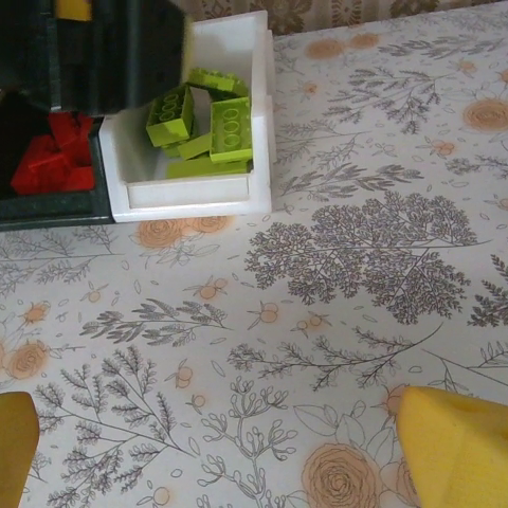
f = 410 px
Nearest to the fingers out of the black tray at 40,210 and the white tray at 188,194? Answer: the white tray
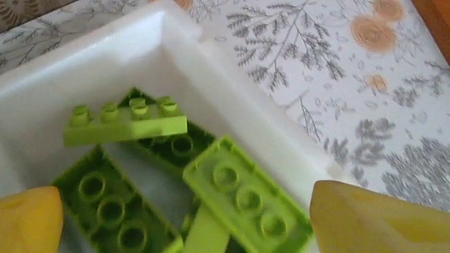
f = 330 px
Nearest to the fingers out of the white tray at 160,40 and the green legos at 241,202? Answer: the green legos
